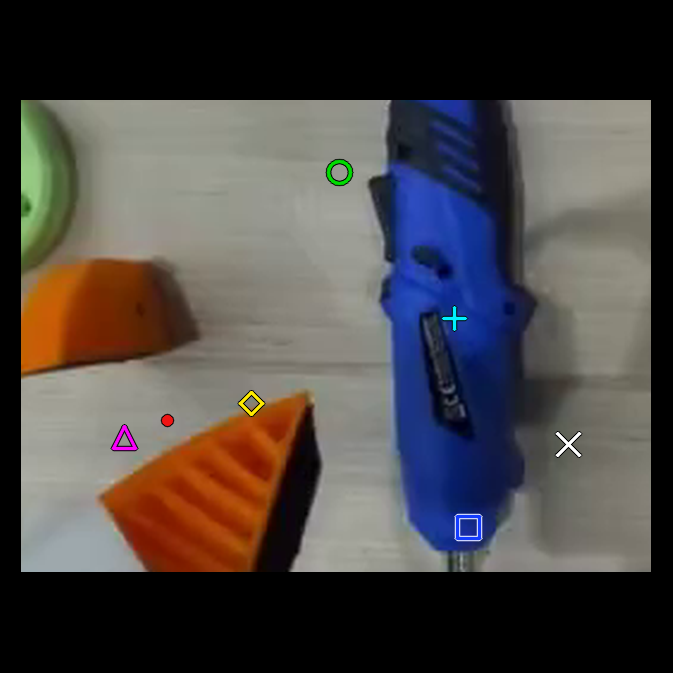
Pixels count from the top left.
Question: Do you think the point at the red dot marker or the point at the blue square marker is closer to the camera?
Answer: Comparing the point at the red dot marker with the point at the blue square marker, the nearer to the camera is the point at the blue square marker.

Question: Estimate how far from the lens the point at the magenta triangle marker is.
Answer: The distance between the lens and the point at the magenta triangle marker is 16.0 inches.

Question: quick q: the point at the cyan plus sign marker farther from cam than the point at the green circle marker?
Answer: No.

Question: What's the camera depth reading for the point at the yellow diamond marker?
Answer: The point at the yellow diamond marker appears at a camera distance of 15.5 inches.

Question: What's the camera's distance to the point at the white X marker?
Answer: From the lens, the point at the white X marker is about 14.1 inches away.

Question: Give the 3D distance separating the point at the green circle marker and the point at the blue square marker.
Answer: The estimated distance from the point at the blue square marker to the point at the green circle marker is 6.2 inches.

